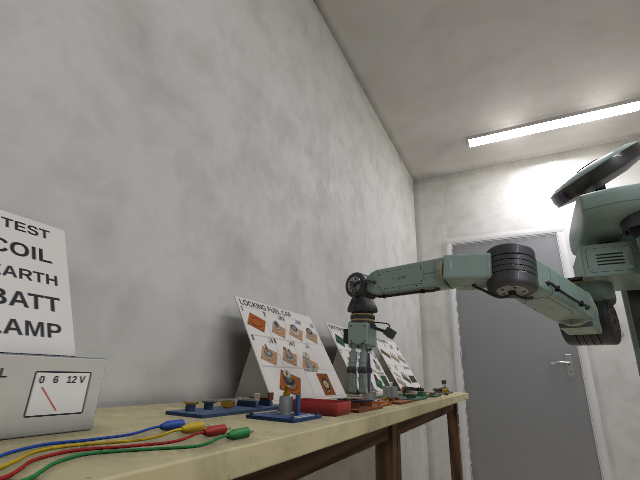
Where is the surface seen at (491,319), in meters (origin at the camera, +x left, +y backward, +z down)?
(-1.360, -2.960, 0.630)

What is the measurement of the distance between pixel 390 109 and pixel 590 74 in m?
1.23

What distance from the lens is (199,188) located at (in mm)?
1020

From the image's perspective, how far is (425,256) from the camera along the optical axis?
132.33 inches

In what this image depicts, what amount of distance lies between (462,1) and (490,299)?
2.12 m

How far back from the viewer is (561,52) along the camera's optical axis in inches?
85.56

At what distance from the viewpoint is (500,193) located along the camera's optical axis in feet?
10.61

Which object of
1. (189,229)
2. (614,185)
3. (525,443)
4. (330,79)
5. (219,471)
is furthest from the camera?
(614,185)

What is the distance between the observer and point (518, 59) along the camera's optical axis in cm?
223.1

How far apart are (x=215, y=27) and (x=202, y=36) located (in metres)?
0.09

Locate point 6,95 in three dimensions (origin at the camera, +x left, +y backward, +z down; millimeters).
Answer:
(534, -636, -246)

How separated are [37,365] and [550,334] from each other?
10.274ft

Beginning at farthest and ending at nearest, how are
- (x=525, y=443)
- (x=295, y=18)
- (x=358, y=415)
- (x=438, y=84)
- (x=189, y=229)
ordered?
(x=525, y=443) > (x=438, y=84) > (x=295, y=18) > (x=189, y=229) > (x=358, y=415)

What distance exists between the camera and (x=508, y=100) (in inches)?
100.88

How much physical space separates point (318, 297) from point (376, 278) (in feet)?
2.19

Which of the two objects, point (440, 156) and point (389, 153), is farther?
point (440, 156)

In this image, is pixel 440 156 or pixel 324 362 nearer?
pixel 324 362

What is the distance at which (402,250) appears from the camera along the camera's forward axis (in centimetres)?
294.5

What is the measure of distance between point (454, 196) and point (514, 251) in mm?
2828

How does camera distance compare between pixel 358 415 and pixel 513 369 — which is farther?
pixel 513 369

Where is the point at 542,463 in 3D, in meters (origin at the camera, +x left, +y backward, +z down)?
(-1.514, -2.541, 1.521)

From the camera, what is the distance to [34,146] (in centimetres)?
66.5

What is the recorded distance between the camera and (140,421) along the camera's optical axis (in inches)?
21.67
